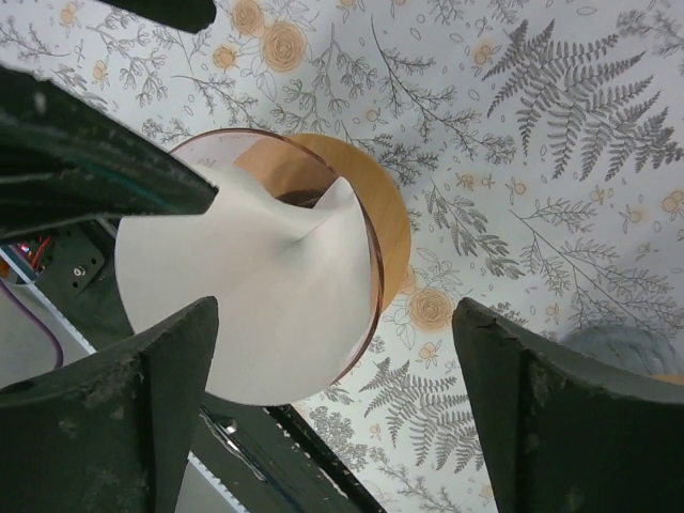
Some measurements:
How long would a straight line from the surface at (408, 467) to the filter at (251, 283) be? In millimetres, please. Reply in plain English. The filter at (251, 283) lies at a distance from the surface at (408, 467) of about 340 millimeters.
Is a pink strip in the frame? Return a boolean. False
